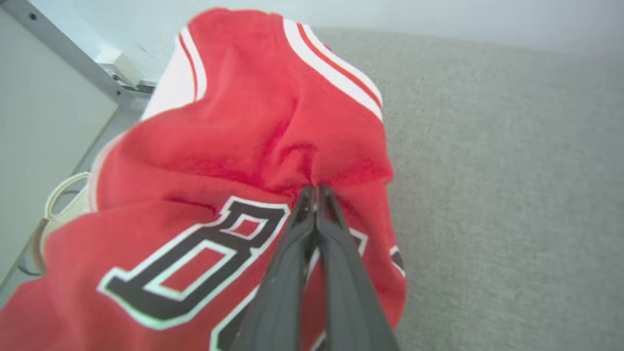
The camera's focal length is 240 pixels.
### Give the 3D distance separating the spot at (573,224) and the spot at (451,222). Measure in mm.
63 mm

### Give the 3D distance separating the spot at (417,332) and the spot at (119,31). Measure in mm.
690 mm

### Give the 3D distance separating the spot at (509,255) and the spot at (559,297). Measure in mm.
27 mm

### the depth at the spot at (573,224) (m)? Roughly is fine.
0.12 m

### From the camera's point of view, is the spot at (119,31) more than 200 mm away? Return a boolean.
true

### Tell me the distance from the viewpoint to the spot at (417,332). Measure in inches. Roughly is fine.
4 in

